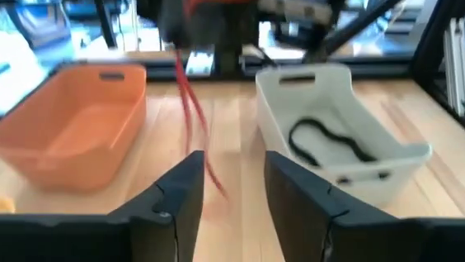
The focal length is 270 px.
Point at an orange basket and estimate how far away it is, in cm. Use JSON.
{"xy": [63, 137], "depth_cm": 41.4}
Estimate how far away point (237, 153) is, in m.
0.369
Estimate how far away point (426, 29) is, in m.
0.447
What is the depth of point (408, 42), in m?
2.351
